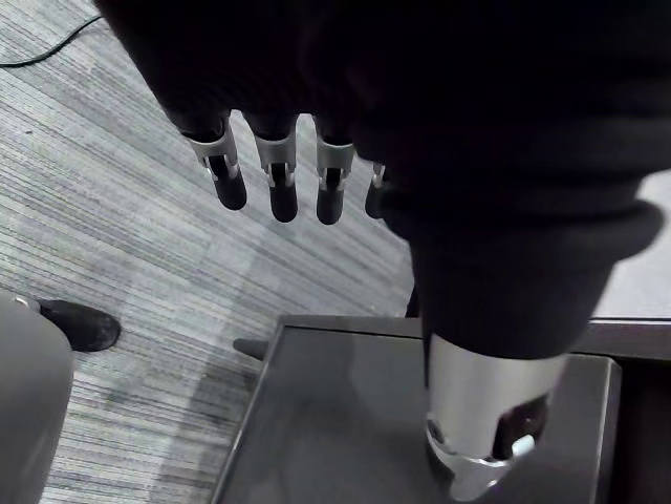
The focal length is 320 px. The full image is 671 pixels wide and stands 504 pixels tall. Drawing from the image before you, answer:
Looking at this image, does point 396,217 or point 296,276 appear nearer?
point 396,217

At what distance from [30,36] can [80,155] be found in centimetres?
19.4

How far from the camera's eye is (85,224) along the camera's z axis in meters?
0.495

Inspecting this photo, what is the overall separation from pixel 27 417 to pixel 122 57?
663mm

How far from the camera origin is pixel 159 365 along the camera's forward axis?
535 millimetres

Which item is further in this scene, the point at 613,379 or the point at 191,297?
the point at 191,297

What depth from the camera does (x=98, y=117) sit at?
1.682 feet

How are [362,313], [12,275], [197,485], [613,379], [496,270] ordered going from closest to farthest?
[496,270] → [613,379] → [12,275] → [197,485] → [362,313]

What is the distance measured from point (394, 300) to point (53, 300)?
2.241ft

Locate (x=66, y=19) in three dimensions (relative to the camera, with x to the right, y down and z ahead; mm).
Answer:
(-446, -390, 497)

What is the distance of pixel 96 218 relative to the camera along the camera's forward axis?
0.503m

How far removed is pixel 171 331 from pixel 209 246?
162mm

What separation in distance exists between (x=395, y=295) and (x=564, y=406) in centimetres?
70.4

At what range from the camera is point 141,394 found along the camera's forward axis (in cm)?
51.7

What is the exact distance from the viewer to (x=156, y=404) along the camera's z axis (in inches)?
20.81

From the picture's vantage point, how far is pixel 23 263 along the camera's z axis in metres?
0.452

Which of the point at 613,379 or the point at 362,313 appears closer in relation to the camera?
the point at 613,379

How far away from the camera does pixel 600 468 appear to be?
127 millimetres

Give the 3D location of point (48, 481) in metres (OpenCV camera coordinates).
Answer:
(-0.426, 0.316, 0.447)

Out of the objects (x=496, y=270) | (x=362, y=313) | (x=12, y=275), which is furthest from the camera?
(x=362, y=313)

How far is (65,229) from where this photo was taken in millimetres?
481

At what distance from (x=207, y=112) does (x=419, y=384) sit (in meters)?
0.203

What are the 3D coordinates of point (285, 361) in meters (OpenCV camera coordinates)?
(-0.076, 0.130, 0.413)
